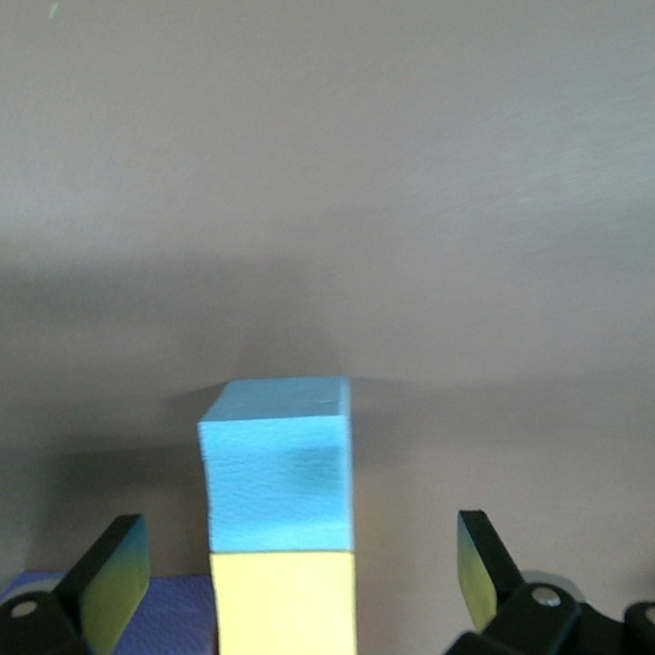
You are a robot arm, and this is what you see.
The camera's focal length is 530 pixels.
The distance from the fingertips to the yellow block @ (284, 603) is 85 mm.
Lining the jaws up with the blue block @ (274, 435) requires a translation of 14 mm left and 12 mm up.
The z-distance from the camera to the blue block @ (274, 435) is 211 mm.
